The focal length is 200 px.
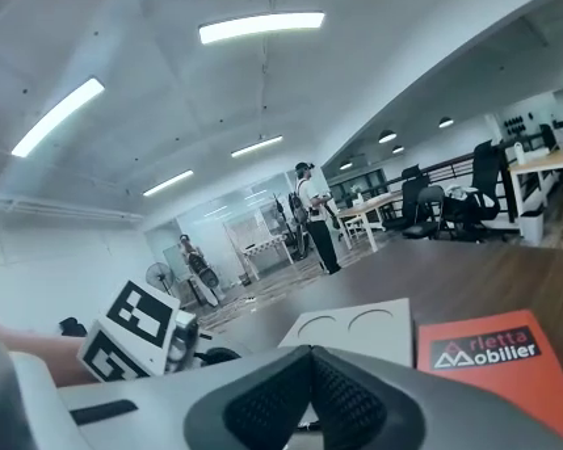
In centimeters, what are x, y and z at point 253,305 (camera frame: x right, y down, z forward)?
(-45.6, 124.8, 297.3)

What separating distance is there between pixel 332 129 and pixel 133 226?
5644 mm

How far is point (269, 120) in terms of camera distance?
4935mm

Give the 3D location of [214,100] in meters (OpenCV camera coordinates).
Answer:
(-1.322, -2.402, 3.544)

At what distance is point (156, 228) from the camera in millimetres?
5139

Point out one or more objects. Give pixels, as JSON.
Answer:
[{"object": "red booklet", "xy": [503, 366]}]

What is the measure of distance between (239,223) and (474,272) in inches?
204.19

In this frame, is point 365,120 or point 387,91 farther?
point 365,120

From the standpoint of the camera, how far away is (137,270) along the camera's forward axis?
4237 millimetres

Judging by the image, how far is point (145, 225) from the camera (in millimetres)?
4993

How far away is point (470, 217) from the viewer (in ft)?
5.00

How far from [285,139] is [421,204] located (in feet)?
14.29

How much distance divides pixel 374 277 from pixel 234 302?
345.9cm

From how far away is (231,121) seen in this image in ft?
14.48

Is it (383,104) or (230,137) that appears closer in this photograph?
(383,104)

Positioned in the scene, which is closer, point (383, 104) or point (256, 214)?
point (383, 104)

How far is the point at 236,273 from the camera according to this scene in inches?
201.81

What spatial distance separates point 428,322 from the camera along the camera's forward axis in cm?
26.9
